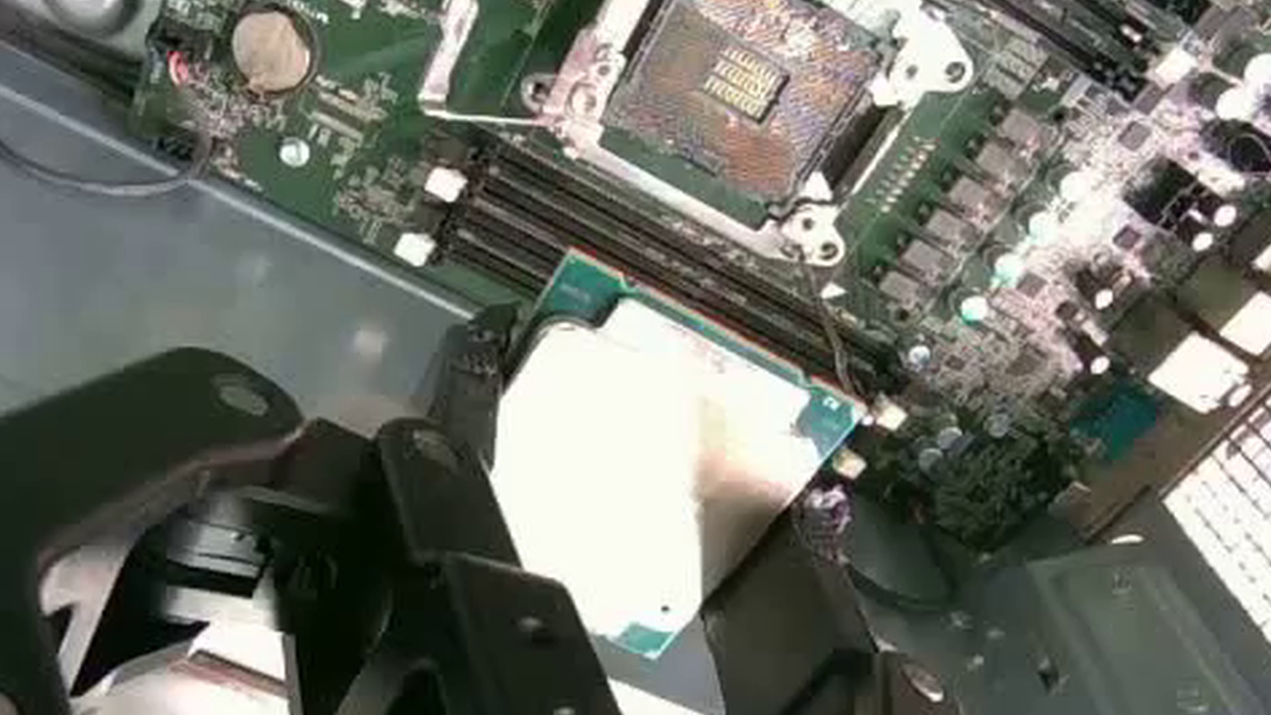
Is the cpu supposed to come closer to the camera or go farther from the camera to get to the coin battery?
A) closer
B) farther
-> B) farther
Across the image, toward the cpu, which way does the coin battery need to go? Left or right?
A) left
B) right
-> B) right
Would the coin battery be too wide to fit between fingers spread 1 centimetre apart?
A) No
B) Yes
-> B) Yes
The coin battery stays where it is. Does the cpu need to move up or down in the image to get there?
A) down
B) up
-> B) up
